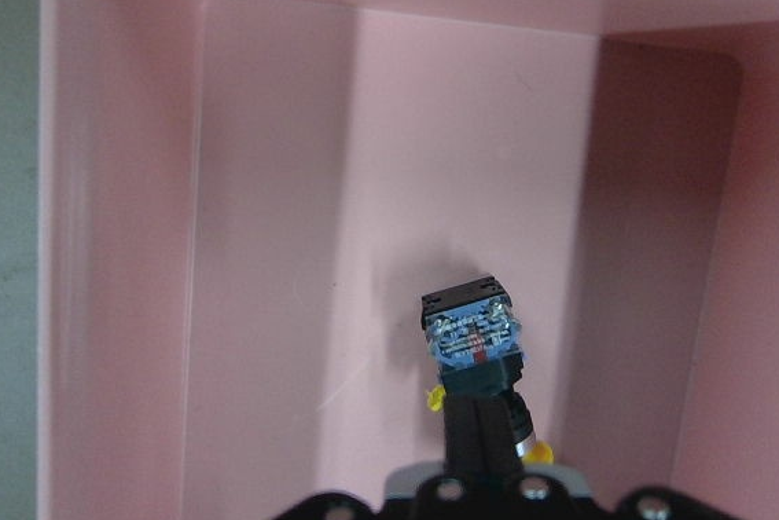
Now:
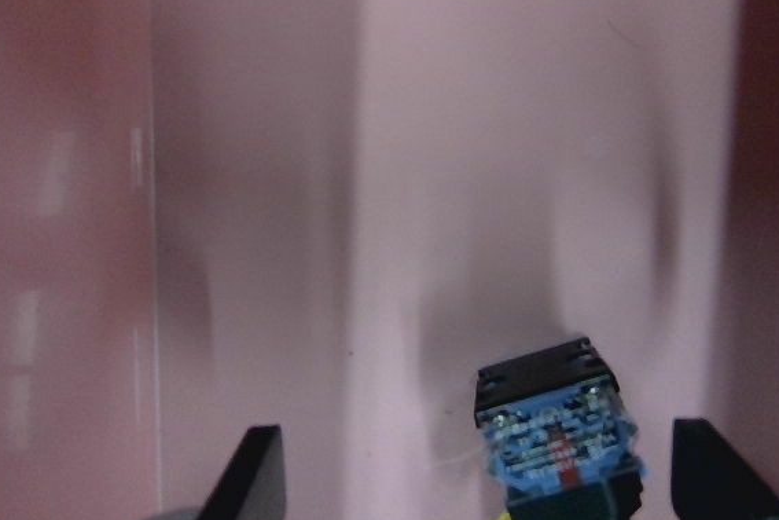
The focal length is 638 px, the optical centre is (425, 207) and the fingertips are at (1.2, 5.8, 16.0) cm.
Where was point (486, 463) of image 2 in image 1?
[429, 348]
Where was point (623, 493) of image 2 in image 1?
[511, 367]
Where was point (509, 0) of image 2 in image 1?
[452, 55]
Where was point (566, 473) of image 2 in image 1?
[478, 354]
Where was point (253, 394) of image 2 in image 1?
[261, 308]
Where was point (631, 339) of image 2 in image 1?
[519, 277]
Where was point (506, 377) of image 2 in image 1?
[441, 298]
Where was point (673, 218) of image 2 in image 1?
[549, 201]
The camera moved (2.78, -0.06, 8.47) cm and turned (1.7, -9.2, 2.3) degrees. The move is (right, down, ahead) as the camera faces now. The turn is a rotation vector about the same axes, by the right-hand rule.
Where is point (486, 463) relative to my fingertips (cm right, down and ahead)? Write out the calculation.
Match in image 1: (429, 348)
Lens distortion: small
Without the rotation = (429, 348) rotated by (-1.7, 9.2, -2.3) degrees = (539, 368)
Parallax in y = 368 - 463 = -95 px
Pixels from centre = 368 - 207 = 161 px
Depth = (focal length * move down - pixels from centre * move ahead) / parallax = (638 * (-0.06) - 161 * 8.47) / (-95) = (-38.28 - 1363.67) / (-95) = -1401.95 / (-95) = 14.8 cm
Right of the camera = (x - centre x) * depth / focal length = (486 - 425) * 14.8 / 638 = 1.4 cm
Down from the camera = (y - centre y) * depth / focal length = (463 - 207) * 14.8 / 638 = 5.9 cm
From the fingertips = (right, down, depth) - fingertips = (1.4, 5.9, 14.8) - (1.2, 5.8, 16.0) = (0.2, 0.1, -1.2) cm
Would closing now pinch that exact spot? yes
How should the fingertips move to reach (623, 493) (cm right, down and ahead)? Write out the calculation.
Match in image 1: (511, 367)
Lens distortion: small
Without the rotation = (511, 367) rotated by (-1.7, 9.2, -2.3) degrees = (627, 388)
Parallax in y = 388 - 493 = -105 px
Pixels from centre = 388 - 207 = 181 px
Depth = (focal length * move down - pixels from centre * move ahead) / parallax = (638 * (-0.06) - 181 * 8.47) / (-105) = (-38.28 - 1533.07) / (-105) = -1571.35 / (-105) = 15.0 cm
Right of the camera = (x - centre x) * depth / focal length = (623 - 425) * 15.0 / 638 = 4.7 cm
Down from the camera = (y - centre y) * depth / focal length = (493 - 207) * 15.0 / 638 = 6.7 cm
From the fingertips = (right, down, depth) - fingertips = (4.7, 6.7, 15.0) - (1.2, 5.8, 16.0) = (3.5, 0.9, -1.0) cm
Would closing now pinch that exact spot? maybe
